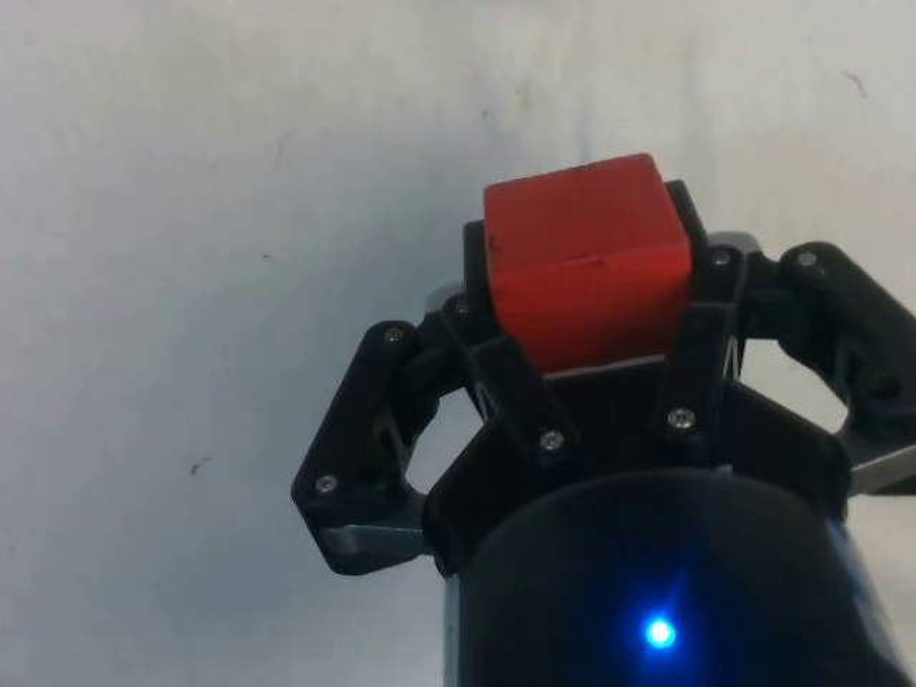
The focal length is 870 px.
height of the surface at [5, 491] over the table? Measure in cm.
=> 0
